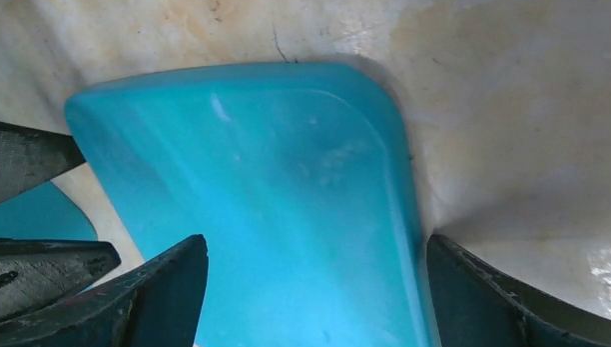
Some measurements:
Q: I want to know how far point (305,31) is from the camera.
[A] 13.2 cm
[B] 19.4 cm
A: A
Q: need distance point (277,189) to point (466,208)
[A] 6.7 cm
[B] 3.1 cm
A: A
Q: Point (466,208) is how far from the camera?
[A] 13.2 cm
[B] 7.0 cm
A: A
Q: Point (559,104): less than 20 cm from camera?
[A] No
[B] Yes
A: B
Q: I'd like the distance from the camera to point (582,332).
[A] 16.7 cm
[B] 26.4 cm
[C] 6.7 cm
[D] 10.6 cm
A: C
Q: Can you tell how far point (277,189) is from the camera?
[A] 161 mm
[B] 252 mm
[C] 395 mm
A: A
